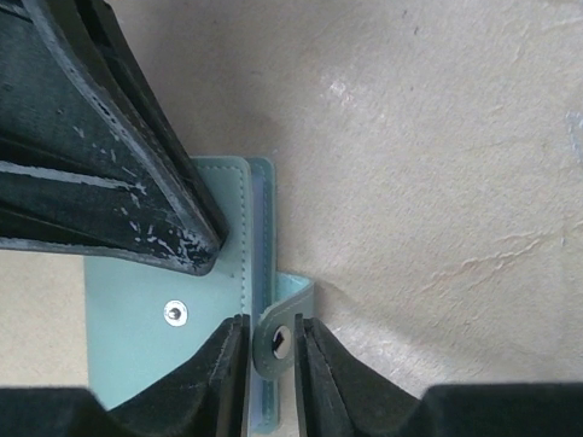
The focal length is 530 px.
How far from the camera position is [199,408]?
7.7 centimetres

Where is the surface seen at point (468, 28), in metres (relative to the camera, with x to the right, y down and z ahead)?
(0.054, -0.058, 0.159)

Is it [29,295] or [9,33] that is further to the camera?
[29,295]

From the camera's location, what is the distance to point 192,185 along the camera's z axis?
0.494 ft

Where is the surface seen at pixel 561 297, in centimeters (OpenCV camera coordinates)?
(8.1, 2.4, 15.9)

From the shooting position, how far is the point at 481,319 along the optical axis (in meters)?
0.168

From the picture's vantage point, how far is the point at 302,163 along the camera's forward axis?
0.601ft

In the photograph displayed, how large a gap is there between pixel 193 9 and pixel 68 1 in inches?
3.34

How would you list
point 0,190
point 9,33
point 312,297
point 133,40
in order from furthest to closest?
point 133,40 → point 312,297 → point 0,190 → point 9,33

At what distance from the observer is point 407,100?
0.168m

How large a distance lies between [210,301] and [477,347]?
88 millimetres

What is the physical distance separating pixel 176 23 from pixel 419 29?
9.0 cm

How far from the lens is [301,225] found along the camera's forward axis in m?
0.186

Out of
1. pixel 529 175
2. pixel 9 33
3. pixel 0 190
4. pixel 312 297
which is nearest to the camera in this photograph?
pixel 9 33

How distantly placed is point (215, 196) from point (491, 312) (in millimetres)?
95

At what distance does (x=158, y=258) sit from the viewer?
153 millimetres

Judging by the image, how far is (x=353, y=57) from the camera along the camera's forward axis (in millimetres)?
172

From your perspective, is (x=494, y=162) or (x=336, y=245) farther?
(x=336, y=245)

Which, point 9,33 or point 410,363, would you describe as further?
point 410,363

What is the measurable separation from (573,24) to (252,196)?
0.107 meters

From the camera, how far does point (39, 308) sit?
236mm

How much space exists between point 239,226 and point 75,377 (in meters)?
0.124

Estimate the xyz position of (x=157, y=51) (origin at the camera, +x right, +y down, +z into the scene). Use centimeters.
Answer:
(-5.1, -6.4, 19.8)
